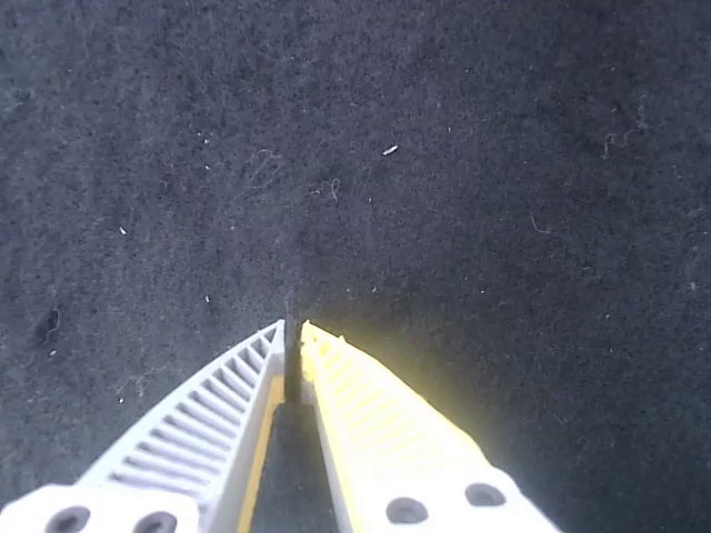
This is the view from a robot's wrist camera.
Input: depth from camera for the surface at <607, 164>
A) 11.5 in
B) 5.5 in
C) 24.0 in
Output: B
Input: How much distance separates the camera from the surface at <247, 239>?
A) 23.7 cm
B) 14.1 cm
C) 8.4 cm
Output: B
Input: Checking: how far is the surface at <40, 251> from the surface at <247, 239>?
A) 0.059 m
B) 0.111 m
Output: A
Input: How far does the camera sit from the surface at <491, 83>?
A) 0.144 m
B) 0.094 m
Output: A
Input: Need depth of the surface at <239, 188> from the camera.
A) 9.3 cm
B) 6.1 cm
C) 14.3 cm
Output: C
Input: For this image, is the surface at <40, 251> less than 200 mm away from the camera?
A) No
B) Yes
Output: B
